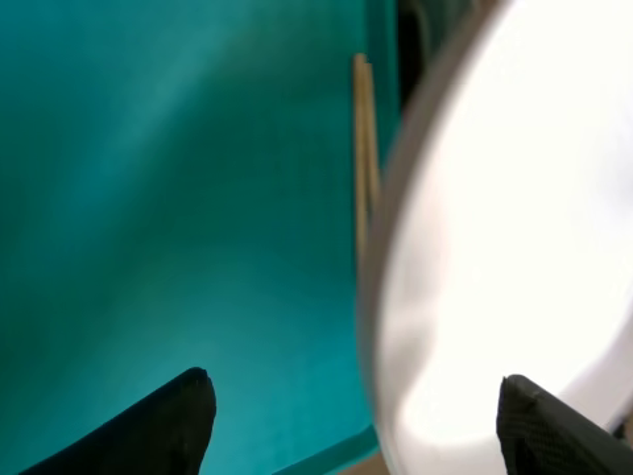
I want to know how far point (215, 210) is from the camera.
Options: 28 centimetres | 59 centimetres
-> 28 centimetres
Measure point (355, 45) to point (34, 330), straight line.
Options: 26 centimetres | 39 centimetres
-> 26 centimetres
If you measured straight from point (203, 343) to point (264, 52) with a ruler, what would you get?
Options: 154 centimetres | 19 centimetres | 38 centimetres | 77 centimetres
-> 19 centimetres
